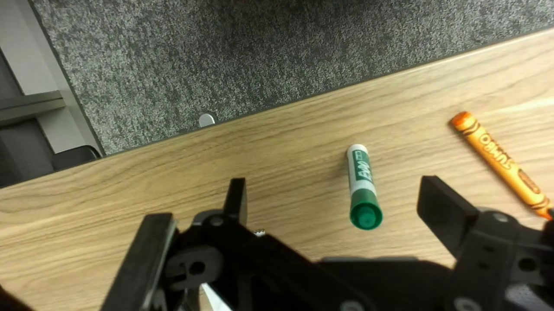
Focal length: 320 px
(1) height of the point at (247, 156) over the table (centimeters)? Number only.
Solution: 0.0
